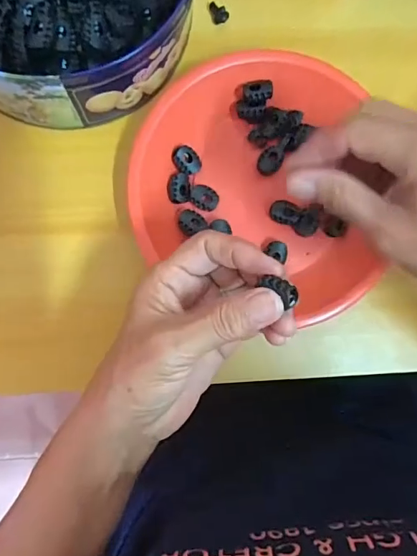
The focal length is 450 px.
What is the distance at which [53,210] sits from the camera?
335 millimetres

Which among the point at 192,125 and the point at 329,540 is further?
the point at 192,125

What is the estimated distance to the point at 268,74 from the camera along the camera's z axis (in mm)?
326

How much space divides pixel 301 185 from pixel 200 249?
0.223 feet

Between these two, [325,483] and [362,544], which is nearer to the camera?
[362,544]

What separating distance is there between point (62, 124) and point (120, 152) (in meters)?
0.045

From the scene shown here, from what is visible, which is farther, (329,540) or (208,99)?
(208,99)

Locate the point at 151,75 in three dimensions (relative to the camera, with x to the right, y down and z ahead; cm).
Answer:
(-3.9, -14.0, 30.3)

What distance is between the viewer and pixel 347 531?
0.774ft

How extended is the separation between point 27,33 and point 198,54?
0.134 meters

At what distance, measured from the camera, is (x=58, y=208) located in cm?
33.5

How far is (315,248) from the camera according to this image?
1.116ft

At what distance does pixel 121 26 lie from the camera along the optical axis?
0.281m

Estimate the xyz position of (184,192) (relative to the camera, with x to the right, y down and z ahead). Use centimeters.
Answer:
(-1.8, -6.4, 32.9)

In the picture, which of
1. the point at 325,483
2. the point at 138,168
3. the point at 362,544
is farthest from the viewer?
the point at 325,483

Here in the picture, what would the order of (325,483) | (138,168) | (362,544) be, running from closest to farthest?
(362,544) → (138,168) → (325,483)

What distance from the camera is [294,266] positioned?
346 millimetres

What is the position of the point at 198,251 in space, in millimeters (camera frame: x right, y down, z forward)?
(-6, -15, 249)

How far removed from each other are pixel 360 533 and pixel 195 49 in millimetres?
340

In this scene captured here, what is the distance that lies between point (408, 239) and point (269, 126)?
0.151 metres

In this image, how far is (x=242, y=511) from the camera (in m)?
0.324

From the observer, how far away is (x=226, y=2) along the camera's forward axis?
34.6cm

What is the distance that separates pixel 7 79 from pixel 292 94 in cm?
19.8
